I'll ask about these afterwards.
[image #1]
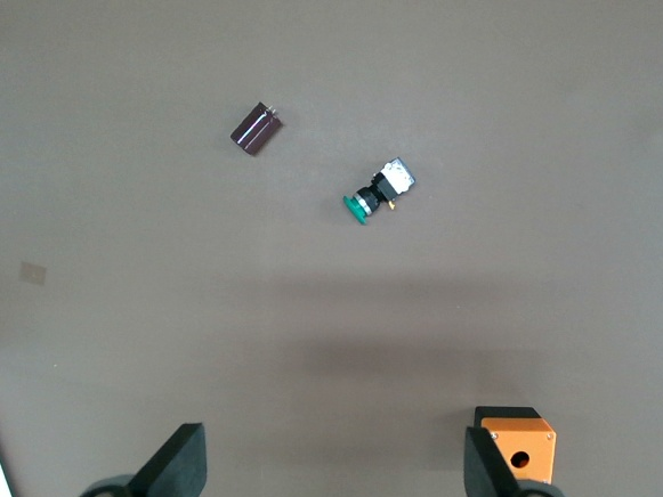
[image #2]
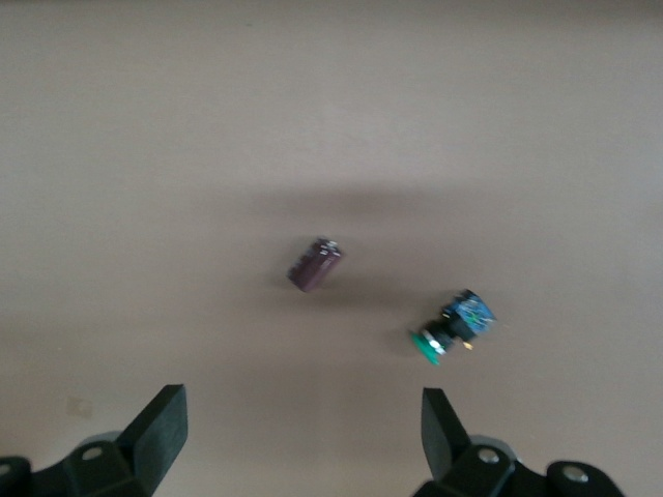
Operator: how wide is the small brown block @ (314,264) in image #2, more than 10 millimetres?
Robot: Yes
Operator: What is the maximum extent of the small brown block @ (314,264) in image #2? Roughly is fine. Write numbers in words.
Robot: Fifty-seven millimetres
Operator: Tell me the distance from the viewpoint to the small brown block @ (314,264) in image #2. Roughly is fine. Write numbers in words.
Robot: Three hundred eighty-five millimetres
